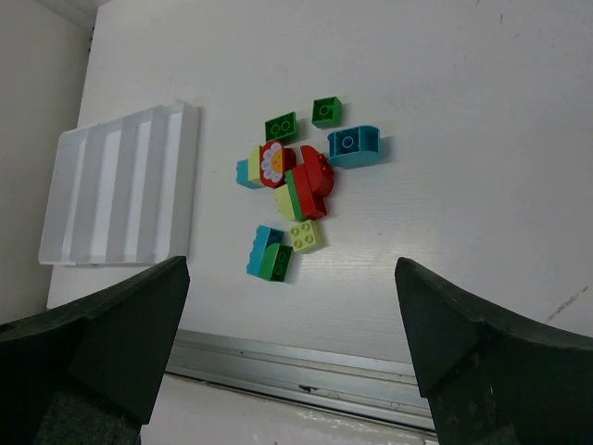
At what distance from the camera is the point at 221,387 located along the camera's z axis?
19.07 inches

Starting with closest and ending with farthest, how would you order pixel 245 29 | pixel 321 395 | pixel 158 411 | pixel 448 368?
pixel 448 368
pixel 321 395
pixel 158 411
pixel 245 29

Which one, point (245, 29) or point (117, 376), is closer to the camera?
point (117, 376)

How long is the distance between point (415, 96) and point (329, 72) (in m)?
0.128

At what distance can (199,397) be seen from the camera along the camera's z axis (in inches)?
19.39

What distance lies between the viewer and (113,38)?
2.573 feet

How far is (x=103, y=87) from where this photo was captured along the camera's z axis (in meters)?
0.768

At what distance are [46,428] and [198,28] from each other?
0.701 meters

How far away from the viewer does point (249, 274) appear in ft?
1.497

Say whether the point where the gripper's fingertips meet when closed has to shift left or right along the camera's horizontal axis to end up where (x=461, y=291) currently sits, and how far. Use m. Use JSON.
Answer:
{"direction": "right", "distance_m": 0.051}

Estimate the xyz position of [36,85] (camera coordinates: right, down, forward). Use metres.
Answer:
(-0.588, -0.294, 0.788)

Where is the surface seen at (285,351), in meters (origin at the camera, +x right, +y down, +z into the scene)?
(-0.023, 0.165, 0.453)

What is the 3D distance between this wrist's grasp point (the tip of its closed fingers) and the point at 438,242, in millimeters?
273

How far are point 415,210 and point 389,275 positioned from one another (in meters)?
0.076

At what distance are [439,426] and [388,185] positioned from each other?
33.6 centimetres

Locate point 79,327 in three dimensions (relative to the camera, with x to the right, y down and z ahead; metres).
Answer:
(-0.050, 0.024, 0.079)

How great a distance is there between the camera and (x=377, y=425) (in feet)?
1.233

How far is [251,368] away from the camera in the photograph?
478mm

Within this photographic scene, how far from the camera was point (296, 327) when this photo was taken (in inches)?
17.51

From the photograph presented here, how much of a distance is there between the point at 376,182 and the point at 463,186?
0.095 m

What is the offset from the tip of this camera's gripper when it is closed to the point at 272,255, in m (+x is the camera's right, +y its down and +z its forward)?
(-0.033, 0.024, 0.292)

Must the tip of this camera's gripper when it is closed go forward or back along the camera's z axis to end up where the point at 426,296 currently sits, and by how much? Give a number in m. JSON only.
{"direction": "back", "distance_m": 0.038}

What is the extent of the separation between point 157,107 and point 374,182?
40.2 cm

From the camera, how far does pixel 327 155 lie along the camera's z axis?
1.525 ft

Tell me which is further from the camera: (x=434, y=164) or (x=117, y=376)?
(x=434, y=164)

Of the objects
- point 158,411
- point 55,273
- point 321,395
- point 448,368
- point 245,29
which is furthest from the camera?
point 55,273

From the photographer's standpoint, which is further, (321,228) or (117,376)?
(321,228)
